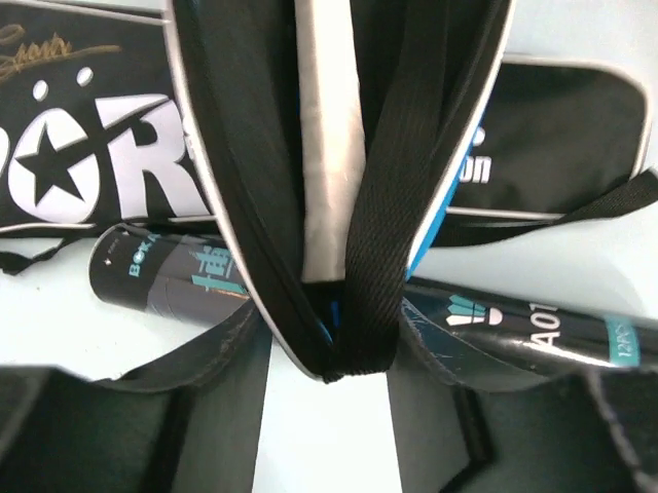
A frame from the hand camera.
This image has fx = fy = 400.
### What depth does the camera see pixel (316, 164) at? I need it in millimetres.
Depth: 124 mm.

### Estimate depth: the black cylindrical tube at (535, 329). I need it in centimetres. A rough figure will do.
The camera is 22 cm from the black cylindrical tube at (535, 329).

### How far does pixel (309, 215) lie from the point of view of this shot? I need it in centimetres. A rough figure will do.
Close to 12 cm.

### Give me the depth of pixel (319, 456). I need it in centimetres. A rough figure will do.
About 30 cm from the camera.

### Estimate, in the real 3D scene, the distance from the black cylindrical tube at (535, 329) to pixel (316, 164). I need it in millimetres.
I'd say 168 mm.

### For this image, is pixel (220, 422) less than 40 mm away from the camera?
No.

